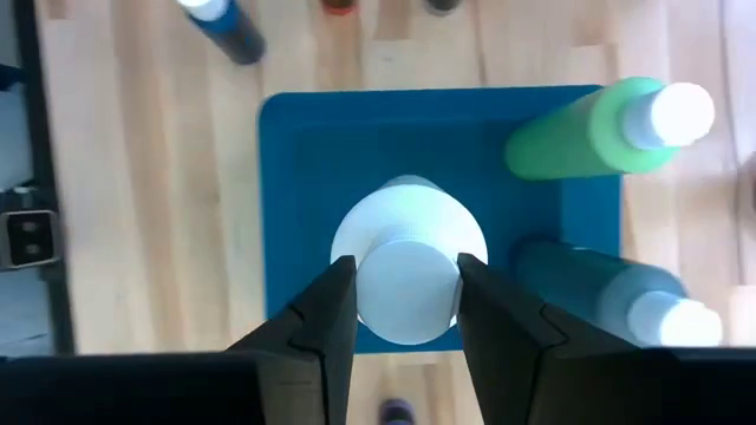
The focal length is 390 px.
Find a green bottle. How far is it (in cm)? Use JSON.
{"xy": [620, 130], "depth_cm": 18.8}
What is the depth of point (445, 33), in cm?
32.9
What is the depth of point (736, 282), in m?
0.338
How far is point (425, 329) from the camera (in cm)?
9.6
